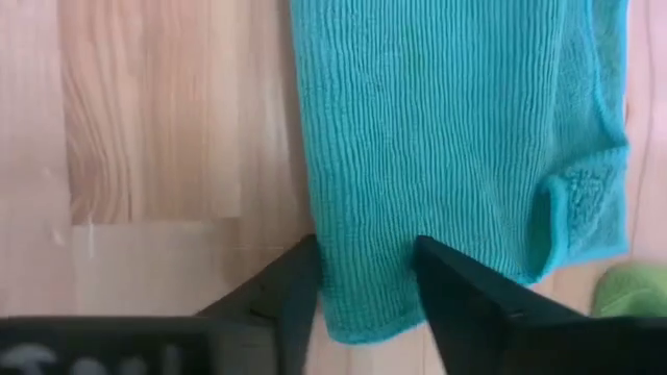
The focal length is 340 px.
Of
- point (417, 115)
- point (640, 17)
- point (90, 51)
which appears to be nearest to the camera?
point (90, 51)

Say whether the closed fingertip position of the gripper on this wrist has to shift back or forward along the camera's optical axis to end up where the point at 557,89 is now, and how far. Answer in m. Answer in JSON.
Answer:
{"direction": "forward", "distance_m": 0.023}

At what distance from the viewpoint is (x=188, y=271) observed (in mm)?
99

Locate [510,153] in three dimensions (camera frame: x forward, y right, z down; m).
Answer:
(0.125, 0.065, -0.014)

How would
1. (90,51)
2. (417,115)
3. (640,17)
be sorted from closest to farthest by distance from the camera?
1. (90,51)
2. (417,115)
3. (640,17)

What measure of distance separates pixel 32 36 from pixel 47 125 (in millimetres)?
22

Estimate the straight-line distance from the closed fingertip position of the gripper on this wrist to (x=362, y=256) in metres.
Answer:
0.004

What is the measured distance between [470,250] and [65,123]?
0.127 m

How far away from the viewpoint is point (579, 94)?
13.7cm

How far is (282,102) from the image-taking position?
104mm

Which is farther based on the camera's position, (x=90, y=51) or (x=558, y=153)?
(x=558, y=153)

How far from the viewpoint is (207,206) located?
99 mm

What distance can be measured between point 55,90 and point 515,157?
5.69 inches

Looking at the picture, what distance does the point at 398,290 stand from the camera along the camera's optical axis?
0.358 feet

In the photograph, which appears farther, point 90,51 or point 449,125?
point 449,125

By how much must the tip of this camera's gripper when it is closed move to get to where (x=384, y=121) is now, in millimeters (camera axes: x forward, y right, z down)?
(1, 5, -41)

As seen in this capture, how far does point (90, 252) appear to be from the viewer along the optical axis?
3.55 inches

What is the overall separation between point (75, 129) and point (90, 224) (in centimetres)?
2.5

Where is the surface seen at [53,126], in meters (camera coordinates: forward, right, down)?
(0.086, -0.072, -0.016)

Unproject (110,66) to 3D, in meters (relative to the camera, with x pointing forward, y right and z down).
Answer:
(0.089, -0.059, -0.033)

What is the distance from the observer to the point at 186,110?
0.313 ft

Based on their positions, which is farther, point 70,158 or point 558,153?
point 558,153

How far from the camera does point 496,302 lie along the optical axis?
0.206ft

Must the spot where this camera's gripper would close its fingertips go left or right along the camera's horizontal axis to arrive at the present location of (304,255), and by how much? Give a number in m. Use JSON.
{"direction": "left", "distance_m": 0.018}

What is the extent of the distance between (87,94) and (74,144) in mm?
13

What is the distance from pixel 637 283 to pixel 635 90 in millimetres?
90

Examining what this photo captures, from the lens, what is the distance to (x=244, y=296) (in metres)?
0.065
